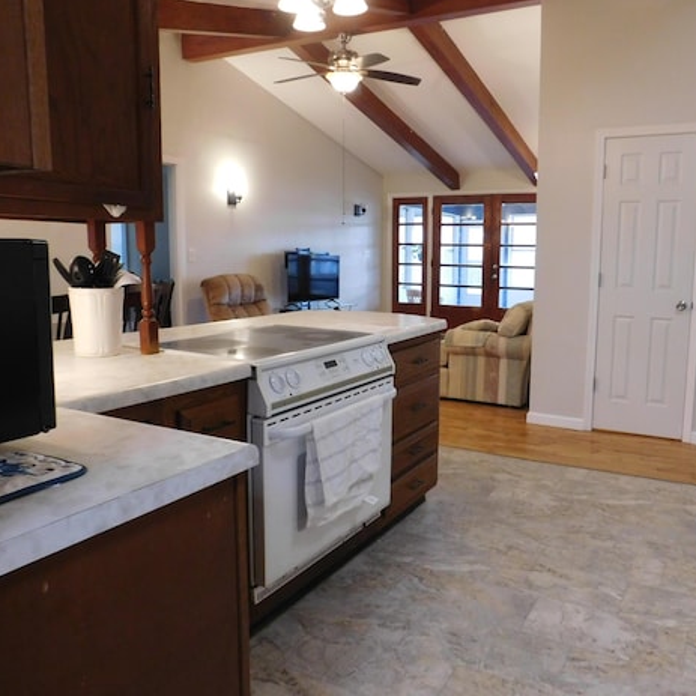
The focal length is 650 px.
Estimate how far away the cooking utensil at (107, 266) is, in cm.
200.2
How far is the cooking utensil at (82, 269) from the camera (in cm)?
197.2
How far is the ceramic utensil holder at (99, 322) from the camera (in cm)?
203.1
